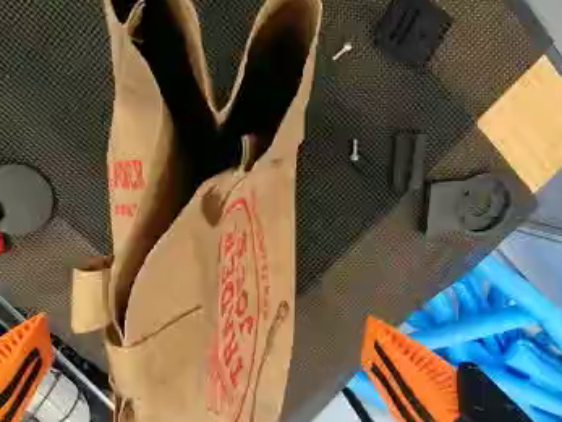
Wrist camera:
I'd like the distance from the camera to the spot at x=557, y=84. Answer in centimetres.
Around 50.7 centimetres.
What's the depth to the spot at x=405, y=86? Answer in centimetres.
Close to 46.6 centimetres.
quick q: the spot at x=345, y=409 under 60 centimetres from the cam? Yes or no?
no
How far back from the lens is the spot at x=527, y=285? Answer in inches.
42.9 inches.
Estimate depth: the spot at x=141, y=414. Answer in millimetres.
126 millimetres, roughly.
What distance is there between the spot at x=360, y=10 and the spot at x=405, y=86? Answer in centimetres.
It comes to 9.3 centimetres.
